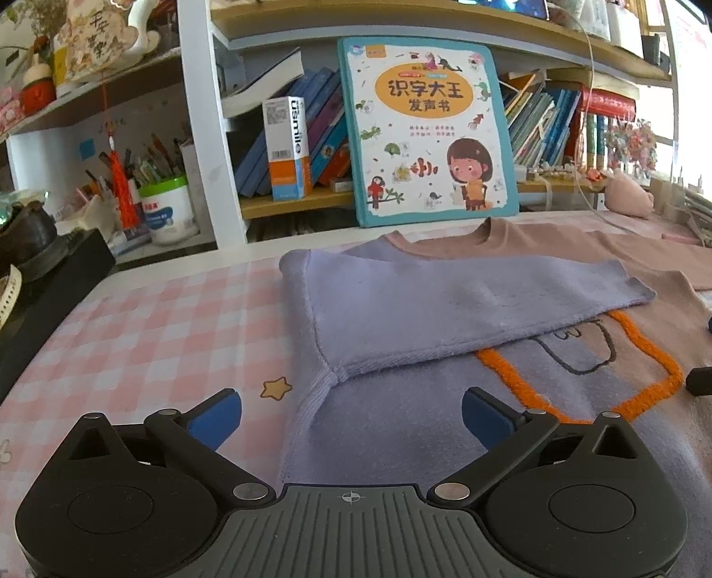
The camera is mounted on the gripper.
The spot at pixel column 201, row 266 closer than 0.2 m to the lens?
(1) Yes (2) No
2
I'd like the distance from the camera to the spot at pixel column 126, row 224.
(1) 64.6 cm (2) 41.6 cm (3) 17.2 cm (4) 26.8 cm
2
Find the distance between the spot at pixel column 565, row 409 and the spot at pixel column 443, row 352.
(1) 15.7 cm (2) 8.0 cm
2
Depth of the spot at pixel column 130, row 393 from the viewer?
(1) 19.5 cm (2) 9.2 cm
1
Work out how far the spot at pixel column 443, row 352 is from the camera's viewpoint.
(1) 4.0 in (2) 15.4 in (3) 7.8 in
3
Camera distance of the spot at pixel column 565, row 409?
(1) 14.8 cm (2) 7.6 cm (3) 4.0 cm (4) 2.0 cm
1
